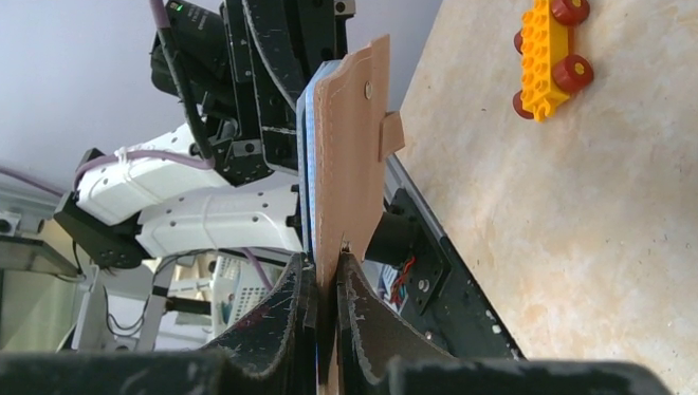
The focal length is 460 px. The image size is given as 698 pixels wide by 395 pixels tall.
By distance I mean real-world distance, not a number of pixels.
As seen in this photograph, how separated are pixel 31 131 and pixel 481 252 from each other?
73.5 cm

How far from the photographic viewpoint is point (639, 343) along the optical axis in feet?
0.85

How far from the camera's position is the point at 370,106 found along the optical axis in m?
0.17

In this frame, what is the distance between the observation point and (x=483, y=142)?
47.6 cm

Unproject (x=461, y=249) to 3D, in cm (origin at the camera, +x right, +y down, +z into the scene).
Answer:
(11.3, 5.3, 46.4)

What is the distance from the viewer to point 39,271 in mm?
882

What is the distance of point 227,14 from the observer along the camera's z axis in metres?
0.26

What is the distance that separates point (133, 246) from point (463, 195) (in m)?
0.38

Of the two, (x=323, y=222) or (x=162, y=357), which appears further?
(x=323, y=222)

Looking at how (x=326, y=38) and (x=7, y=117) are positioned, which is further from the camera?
(x=7, y=117)

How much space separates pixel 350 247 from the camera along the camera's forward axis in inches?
6.13

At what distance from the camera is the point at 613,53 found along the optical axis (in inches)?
13.09

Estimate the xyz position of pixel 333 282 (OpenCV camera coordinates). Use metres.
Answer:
(-0.004, 0.023, 0.125)

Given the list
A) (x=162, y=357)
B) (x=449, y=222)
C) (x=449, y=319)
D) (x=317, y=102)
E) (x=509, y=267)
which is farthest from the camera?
(x=449, y=222)

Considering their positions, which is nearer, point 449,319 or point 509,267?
point 509,267

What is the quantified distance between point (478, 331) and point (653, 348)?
0.16m

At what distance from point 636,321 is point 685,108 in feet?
0.42

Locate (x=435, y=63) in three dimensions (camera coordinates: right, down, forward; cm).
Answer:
(12.3, -19.1, 65.5)

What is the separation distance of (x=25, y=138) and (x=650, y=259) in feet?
2.84

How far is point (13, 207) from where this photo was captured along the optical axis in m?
0.76

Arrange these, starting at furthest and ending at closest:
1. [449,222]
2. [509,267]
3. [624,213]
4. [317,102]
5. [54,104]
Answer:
[54,104]
[449,222]
[509,267]
[624,213]
[317,102]

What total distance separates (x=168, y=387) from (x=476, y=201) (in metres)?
0.45

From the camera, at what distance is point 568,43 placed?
37.3cm
